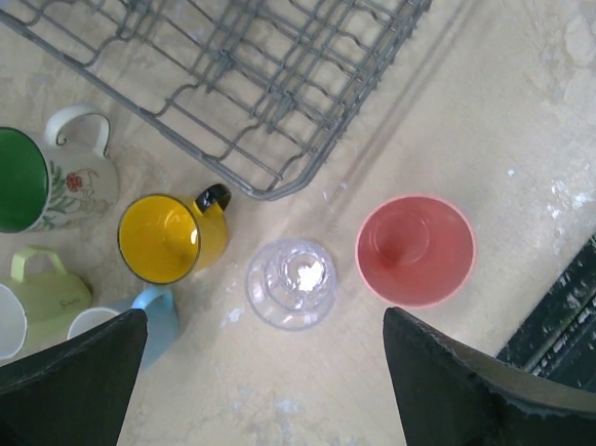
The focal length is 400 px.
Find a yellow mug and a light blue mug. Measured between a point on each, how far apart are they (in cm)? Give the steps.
Yellow mug: pixel (172, 236), depth ≈ 46.5 cm
Light blue mug: pixel (156, 301), depth ≈ 42.4 cm
Gap in the image plane ≈ 7.1 cm
Depth gap = 46.5 - 42.4 = 4.1 cm
Straight-line distance = √(gap in the image plane² + depth gap²) = √(7.1² + 4.1²) = 8.2 cm
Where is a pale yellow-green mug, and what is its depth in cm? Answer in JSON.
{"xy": [10, 315], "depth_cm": 40.5}
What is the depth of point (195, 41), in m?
0.435
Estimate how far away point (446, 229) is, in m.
0.335
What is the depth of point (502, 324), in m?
0.409
